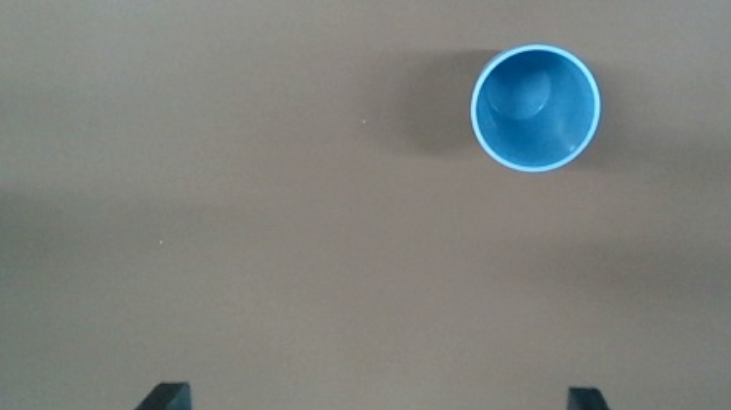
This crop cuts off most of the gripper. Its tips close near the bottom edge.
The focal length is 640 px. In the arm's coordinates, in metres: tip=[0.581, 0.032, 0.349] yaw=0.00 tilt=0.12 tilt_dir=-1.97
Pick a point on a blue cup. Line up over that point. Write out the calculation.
Blue cup: at (534, 102)
Going straight down, the gripper lands at: (429, 146)
Offset right in the image ≈ 0.082 m
Offset up in the image ≈ 0.035 m
Image right, in the arm's axes = (cos(yaw), sin(yaw)) = (cos(0.00), sin(0.00)) = (1.000, 0.000)
Image up, in the arm's axes = (-sin(yaw), cos(yaw)) = (0.000, 1.000)
Move = offset right × image right + offset up × image up = 0.082 × (1.000, 0.000) + 0.035 × (0.000, 1.000) = (0.082, 0.035) m
Goal = tip + move = (0.581, 0.032) + (0.082, 0.035) = (0.663, 0.067) m
Distance to move = √(0.082² + 0.035²) = 0.089 m
Lined up before moving (within 0.02 m)? 0.089 ≥ 0.02, so no
